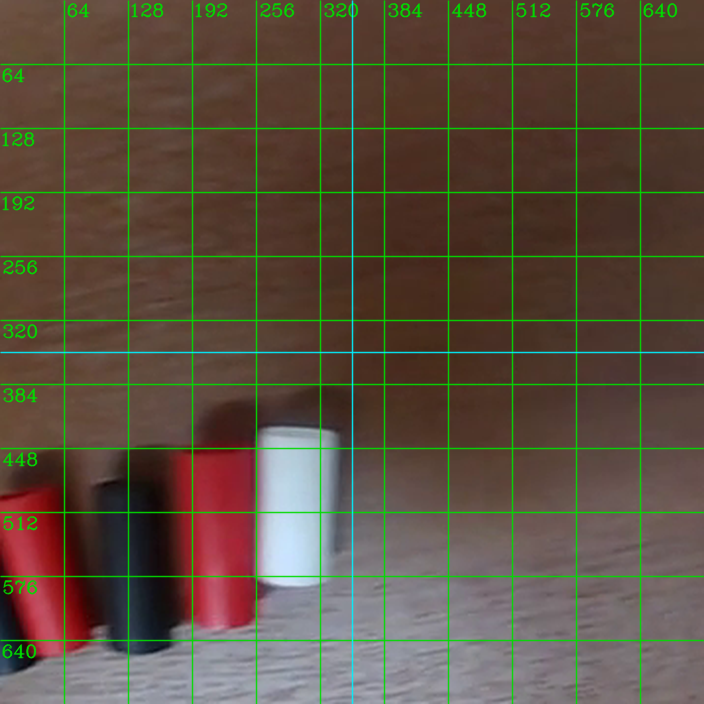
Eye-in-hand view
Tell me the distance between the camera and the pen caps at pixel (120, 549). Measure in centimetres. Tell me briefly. About 18 centimetres.
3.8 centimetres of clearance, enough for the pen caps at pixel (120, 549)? Yep
